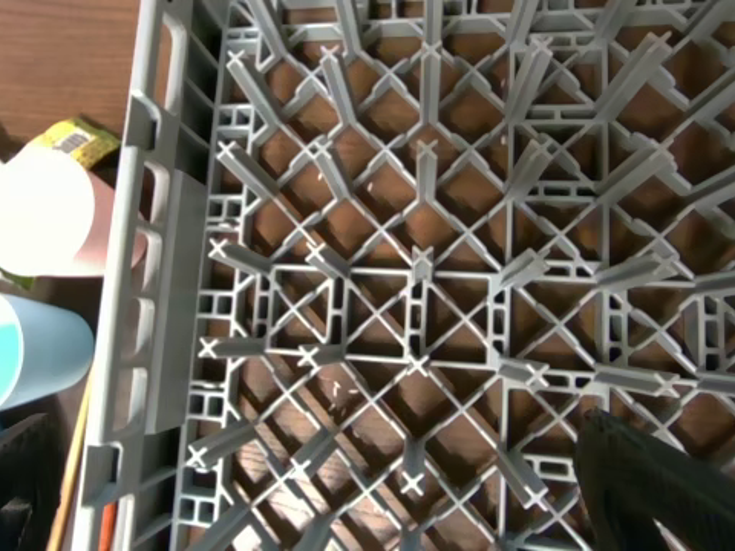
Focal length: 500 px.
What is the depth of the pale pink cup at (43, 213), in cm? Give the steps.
Actual size ~ 7.4 cm
Edges: (35, 274), (53, 151)
Apparent size = sqrt((53 - 35)**2 + (274 - 151)**2) = 124 px
Distance from the camera = focal length * actual size / apparent size = 500 * 7.4 / 124 = 29.8 cm
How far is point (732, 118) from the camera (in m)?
0.30
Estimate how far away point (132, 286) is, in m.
0.30
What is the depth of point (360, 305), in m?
0.32
